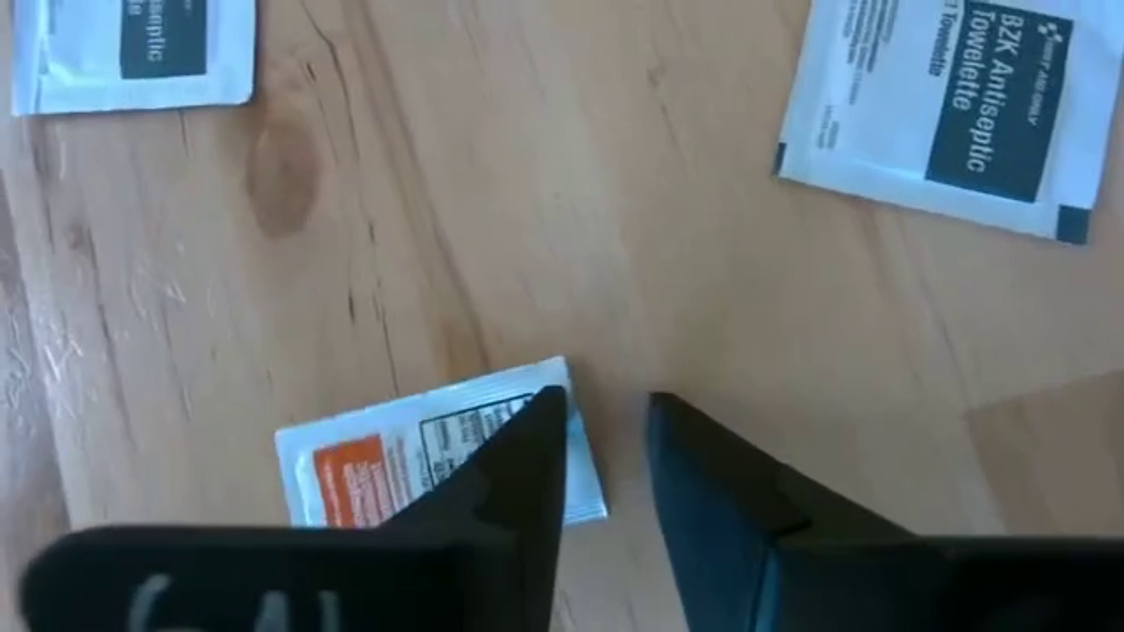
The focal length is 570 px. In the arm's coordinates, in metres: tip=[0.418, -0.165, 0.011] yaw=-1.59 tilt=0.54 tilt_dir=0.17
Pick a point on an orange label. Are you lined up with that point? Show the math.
Orange label: pixel (353, 474)
Spot straight below the gripper: (619, 419)
Error right in the image ≈ -0.056 m
Error up in the image ≈ -0.011 m
Image right, in the arm's axes = (cos(yaw), sin(yaw)) = (cos(-1.59), sin(-1.59)) = (-0.019, -1.000)
Image up, in the arm's axes = (-sin(yaw), cos(yaw)) = (1.000, -0.019)
Move = error right · image right + error up · image up = -0.056 · (-0.019, -1.000) + (-0.011) · (1.000, -0.019) = (-0.010, 0.056) m
Target = tip + move = (0.418, -0.165) + (-0.010, 0.056) = (0.408, -0.109) m
Length of the move = √((-0.010)² + 0.056²) = 0.057 m
Lined up (within 0.02 m)? 0.057 ≥ 0.02, so no
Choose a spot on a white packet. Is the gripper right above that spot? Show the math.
White packet: pixel (951, 116)
Spot straight below the gripper: (619, 419)
Error right in the image ≈ 0.063 m
Error up in the image ≈ 0.056 m
Image right, in the arm's axes = (cos(yaw), sin(yaw)) = (cos(-1.59), sin(-1.59)) = (-0.019, -1.000)
Image up, in the arm's axes = (-sin(yaw), cos(yaw)) = (1.000, -0.019)
Move = error right · image right + error up · image up = 0.063 · (-0.019, -1.000) + 0.056 · (1.000, -0.019) = (0.055, -0.064) m
Target = tip + move = (0.418, -0.165) + (0.055, -0.064) = (0.473, -0.229) m
Length of the move = √(0.055² + (-0.064)²) = 0.084 m
Lined up (within 0.02 m)? 0.084 ≥ 0.02, so no
